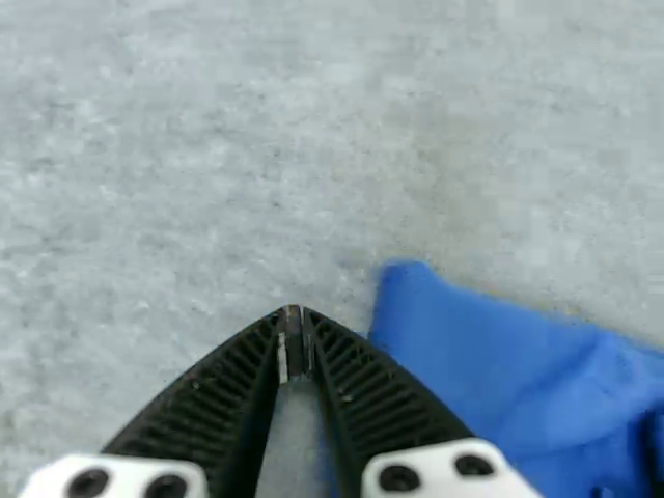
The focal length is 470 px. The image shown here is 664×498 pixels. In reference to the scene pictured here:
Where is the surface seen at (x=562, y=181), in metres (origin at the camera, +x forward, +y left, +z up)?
(0.164, -0.084, 0.021)

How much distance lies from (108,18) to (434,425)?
12.0cm

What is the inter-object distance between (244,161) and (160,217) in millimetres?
27

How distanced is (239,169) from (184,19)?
42 mm

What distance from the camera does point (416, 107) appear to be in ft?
0.48

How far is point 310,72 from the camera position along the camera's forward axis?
13.6cm

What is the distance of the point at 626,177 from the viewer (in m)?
0.17

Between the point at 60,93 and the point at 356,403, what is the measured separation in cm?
9.9

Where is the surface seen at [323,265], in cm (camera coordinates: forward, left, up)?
(13.4, -0.1, -0.6)

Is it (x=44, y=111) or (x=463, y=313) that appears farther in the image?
(x=463, y=313)

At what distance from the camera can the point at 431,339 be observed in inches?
5.18

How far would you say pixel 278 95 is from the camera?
132mm

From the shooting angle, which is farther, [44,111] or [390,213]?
[390,213]

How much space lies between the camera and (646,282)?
0.17 m

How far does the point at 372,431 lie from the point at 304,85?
95mm

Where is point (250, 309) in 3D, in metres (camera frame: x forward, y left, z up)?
(0.126, 0.019, -0.018)

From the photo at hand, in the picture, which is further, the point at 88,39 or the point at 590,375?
the point at 590,375

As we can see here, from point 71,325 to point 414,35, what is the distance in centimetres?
12.8

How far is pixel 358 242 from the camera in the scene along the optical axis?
0.14m

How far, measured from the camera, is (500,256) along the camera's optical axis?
0.15 metres

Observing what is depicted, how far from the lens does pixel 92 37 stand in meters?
0.12
